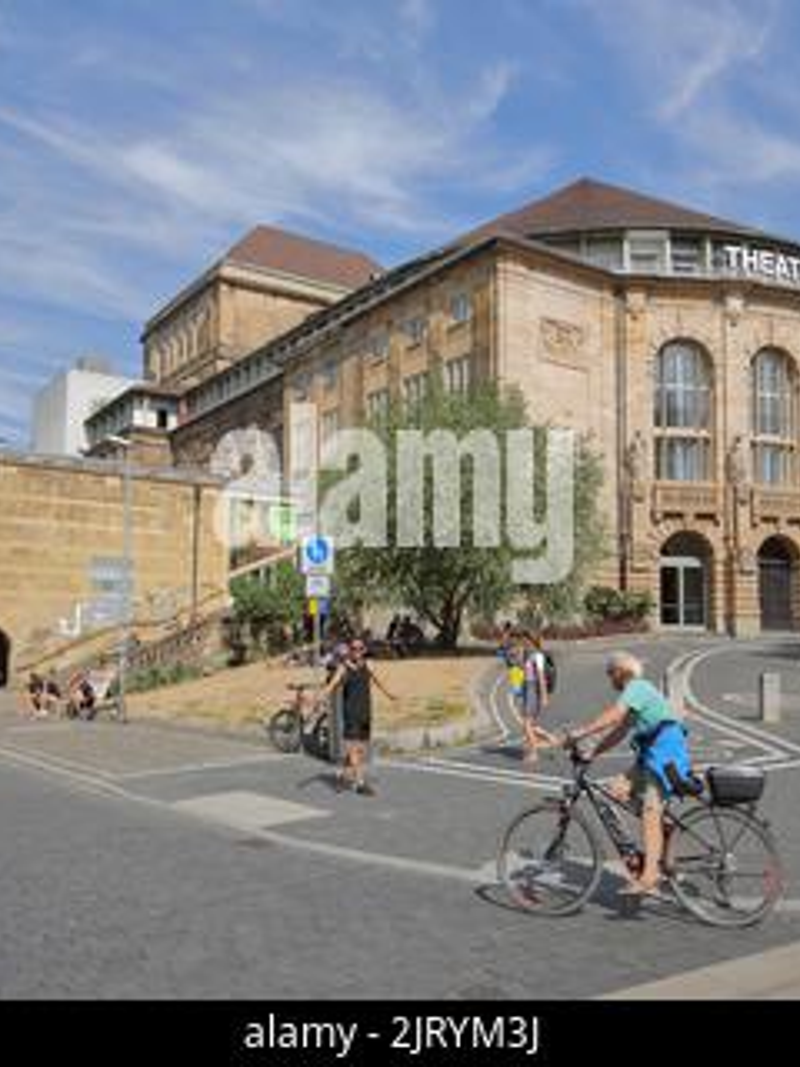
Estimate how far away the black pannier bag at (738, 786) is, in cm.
673.0
